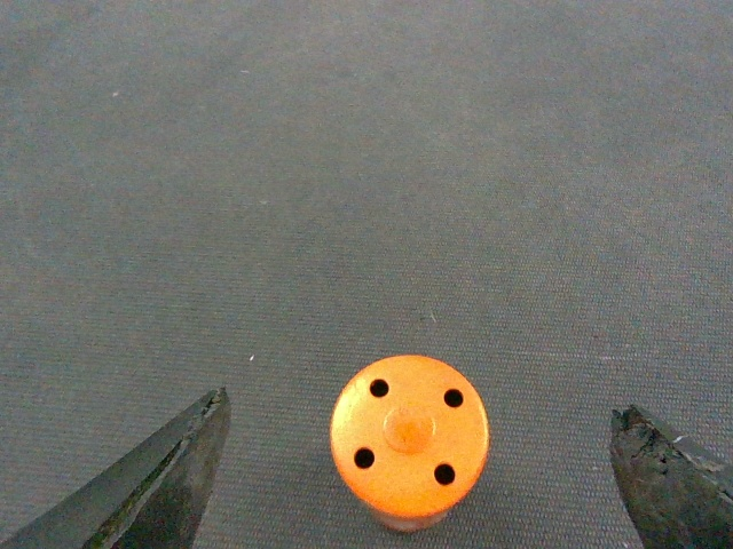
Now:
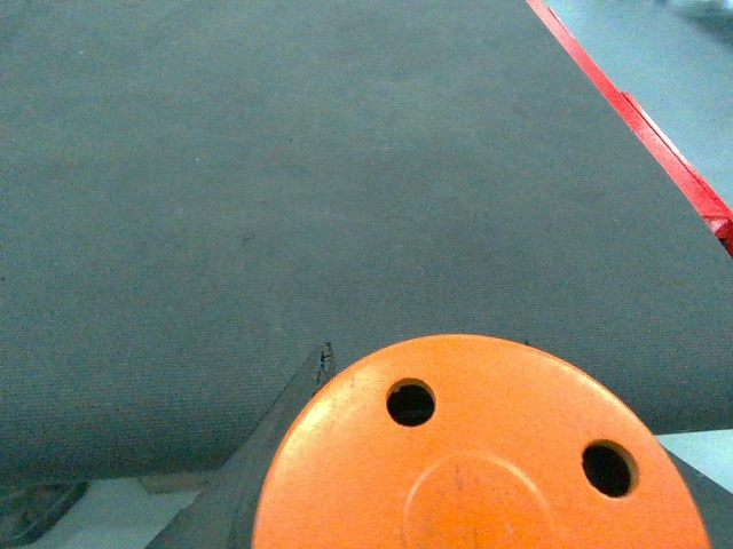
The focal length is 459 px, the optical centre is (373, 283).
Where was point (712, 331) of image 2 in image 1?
out of view
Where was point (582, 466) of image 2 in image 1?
on the gripper
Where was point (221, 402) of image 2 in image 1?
out of view
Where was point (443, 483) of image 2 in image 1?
moved
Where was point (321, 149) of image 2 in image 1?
[495, 295]
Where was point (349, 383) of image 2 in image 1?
moved
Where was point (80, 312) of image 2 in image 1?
out of view
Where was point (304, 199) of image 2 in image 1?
hidden
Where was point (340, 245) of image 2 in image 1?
out of view
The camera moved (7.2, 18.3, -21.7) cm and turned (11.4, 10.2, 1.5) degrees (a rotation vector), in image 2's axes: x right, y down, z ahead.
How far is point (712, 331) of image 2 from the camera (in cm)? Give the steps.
Same point in image 1: out of view, so can't triangulate
Estimated depth ≈ 32.9 cm
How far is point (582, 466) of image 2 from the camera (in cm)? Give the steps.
Same point in image 1: it moves with the camera, so can't triangulate
Estimated depth ≈ 6.4 cm
